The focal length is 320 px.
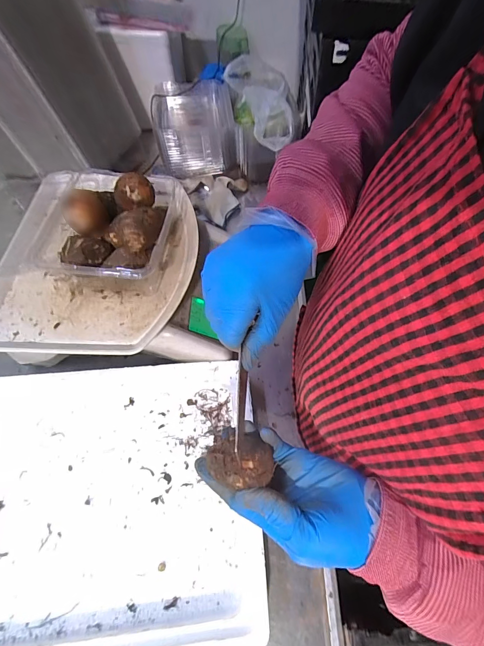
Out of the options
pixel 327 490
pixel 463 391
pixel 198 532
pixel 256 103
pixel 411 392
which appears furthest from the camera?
pixel 256 103

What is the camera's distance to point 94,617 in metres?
0.327

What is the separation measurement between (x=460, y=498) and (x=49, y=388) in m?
0.465

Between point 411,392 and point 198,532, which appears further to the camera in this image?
point 198,532

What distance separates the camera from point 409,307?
0.167 meters

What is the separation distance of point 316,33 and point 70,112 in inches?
15.85

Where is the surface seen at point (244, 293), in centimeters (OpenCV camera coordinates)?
(0.3, -2.0, 23.8)

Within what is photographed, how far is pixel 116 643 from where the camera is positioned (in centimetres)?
29.8

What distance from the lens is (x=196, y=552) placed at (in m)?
0.353

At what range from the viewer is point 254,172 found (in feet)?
2.244

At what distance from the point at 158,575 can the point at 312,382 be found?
27.6cm

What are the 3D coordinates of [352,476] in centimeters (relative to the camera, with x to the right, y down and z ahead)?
(8.8, 12.1, 24.2)

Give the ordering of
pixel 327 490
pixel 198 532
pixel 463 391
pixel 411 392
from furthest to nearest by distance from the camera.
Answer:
pixel 198 532, pixel 327 490, pixel 411 392, pixel 463 391

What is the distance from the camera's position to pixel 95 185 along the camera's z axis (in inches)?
20.57

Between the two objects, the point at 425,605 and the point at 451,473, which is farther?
the point at 425,605

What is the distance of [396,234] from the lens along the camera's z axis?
0.179 metres

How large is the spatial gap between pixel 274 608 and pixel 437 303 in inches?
14.77

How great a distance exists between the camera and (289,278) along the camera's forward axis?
24.8cm

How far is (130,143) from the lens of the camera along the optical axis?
26.86 inches

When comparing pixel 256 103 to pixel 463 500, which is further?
pixel 256 103

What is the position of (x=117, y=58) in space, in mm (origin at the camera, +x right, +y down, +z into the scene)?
(-246, -529, 710)

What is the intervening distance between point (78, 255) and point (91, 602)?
1.210 ft

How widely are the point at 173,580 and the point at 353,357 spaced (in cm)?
31.9
